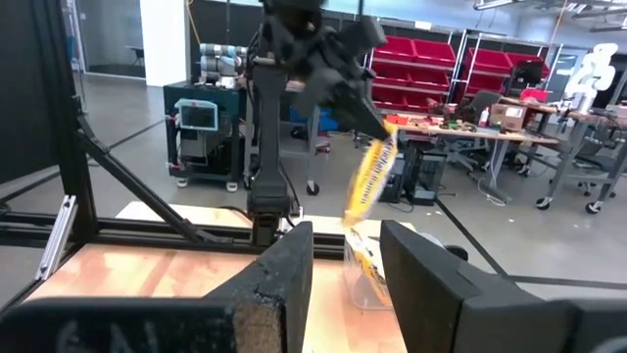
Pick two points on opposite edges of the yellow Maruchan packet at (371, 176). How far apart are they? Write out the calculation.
True size ≈ 3.6 cm
Edge pixels: (358, 170), (385, 184)
Size in pixels = √((385 − 358)² + (184 − 170)²) = 30 px
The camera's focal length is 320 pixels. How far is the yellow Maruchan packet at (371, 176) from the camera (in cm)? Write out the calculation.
Depth = focal length × true size / size in pixels = 320 × 3.6 / 30 = 38.4 cm
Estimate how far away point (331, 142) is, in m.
4.65
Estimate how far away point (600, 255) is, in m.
2.49
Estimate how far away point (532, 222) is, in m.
2.92
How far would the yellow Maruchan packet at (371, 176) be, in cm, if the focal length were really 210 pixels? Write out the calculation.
Depth = focal length × true size / size in pixels = 210 × 3.6 / 30 = 25.2 cm
